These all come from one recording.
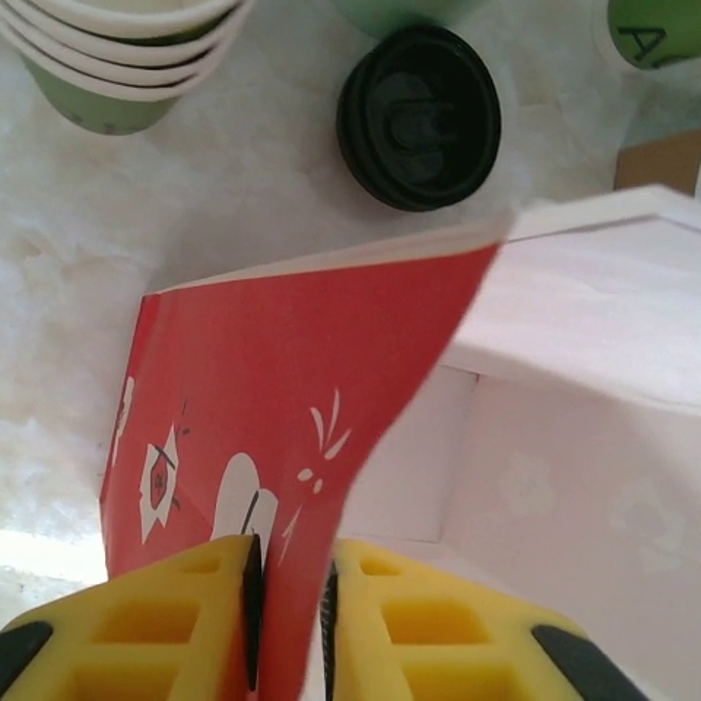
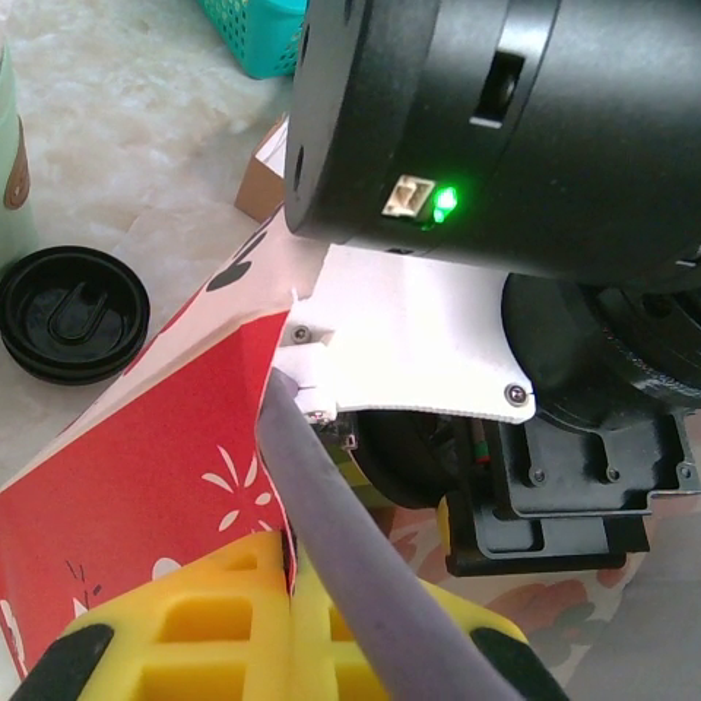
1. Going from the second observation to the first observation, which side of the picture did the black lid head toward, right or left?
Right.
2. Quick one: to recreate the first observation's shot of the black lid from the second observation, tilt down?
Yes.
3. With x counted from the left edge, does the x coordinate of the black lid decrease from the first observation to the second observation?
Yes.
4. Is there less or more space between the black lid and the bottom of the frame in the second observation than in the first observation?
Less.
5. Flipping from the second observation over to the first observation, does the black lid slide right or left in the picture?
Right.
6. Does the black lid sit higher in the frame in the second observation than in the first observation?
No.
